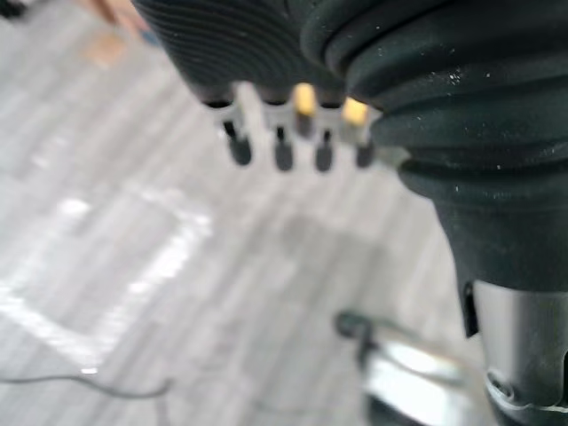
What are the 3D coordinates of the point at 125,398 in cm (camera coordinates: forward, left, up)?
(54.7, 33.5, -36.0)

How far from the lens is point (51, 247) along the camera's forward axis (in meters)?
0.65

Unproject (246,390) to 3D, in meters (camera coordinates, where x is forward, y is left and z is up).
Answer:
(0.533, 0.090, -0.335)

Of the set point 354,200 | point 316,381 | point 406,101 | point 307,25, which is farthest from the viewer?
point 354,200

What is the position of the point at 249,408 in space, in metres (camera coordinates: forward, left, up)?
(0.524, 0.081, -0.363)

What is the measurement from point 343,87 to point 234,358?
0.57 m

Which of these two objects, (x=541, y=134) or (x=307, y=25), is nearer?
(x=307, y=25)

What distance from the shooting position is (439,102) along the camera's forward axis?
8.5 centimetres

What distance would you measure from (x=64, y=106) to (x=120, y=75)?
0.613 ft

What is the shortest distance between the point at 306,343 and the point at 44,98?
3.398 feet

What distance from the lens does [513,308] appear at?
5.21 inches

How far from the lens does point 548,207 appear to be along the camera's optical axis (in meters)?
0.10

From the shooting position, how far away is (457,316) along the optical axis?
1.809 feet

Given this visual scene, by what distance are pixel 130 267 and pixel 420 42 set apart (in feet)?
2.30

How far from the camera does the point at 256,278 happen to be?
23.59 inches

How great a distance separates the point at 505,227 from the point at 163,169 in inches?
28.84

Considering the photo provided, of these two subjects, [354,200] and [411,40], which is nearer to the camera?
[411,40]

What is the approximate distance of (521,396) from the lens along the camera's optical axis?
158mm

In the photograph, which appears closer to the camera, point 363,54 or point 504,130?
point 363,54

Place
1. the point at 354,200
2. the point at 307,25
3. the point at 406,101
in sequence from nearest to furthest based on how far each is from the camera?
the point at 307,25, the point at 406,101, the point at 354,200

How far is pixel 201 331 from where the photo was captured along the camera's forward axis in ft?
1.88

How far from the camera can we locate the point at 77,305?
1.983 ft
